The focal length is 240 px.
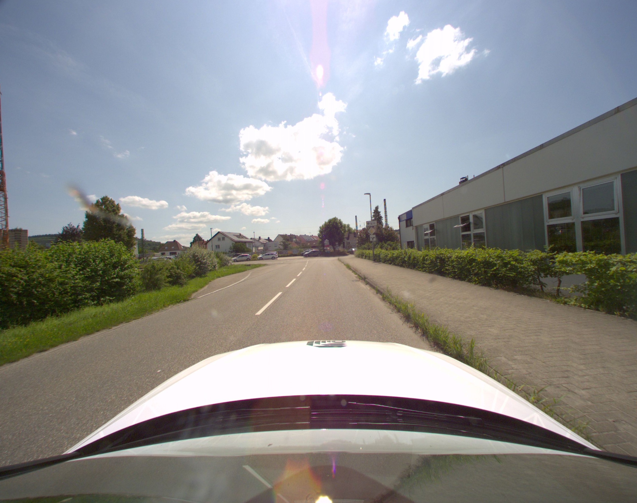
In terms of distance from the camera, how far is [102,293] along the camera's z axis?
30.9ft

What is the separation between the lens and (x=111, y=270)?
968 cm

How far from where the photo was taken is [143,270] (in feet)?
40.0

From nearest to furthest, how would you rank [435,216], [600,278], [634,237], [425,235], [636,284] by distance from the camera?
[636,284], [600,278], [634,237], [435,216], [425,235]

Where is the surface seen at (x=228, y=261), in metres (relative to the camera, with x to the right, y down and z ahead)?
(-14.24, 1.68, 35.86)

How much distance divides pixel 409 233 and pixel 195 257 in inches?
979

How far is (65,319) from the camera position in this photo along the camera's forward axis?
264 inches

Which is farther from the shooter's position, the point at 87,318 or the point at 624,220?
the point at 87,318

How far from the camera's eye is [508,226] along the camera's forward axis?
9.72 metres

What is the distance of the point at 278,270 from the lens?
22.7m

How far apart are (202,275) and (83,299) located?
13851mm

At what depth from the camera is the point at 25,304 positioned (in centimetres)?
663

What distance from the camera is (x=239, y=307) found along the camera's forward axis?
7.06 meters

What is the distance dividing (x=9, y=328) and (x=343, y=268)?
16.6 meters

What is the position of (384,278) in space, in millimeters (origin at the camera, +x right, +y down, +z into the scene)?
(2701, 1234, 10491)

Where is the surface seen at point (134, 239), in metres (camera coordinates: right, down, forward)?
(-30.29, -1.76, 38.29)

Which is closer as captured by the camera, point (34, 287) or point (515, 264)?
point (515, 264)

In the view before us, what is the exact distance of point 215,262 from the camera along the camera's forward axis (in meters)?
27.4

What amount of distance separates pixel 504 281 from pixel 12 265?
525 inches

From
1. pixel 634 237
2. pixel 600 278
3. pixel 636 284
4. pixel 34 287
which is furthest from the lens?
pixel 34 287

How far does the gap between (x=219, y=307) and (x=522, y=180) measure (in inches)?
447

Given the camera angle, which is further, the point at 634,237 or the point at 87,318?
the point at 87,318

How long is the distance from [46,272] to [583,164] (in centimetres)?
1559
